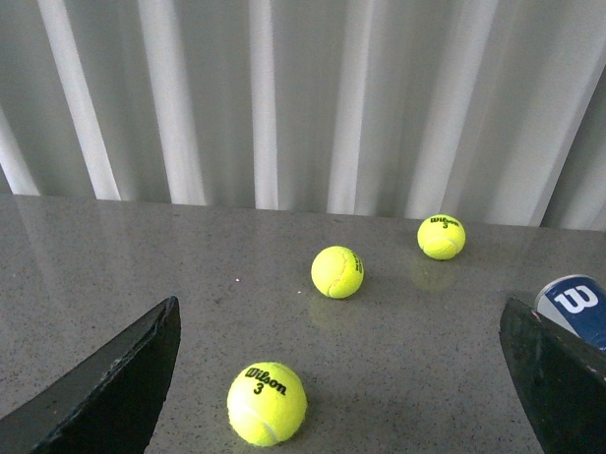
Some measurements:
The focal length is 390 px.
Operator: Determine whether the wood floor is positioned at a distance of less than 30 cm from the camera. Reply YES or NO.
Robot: not in view
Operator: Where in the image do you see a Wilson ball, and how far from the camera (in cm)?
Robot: column 267, row 404, 31 cm
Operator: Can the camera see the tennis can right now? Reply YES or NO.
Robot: YES
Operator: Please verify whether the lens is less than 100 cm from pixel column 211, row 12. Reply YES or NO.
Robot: YES
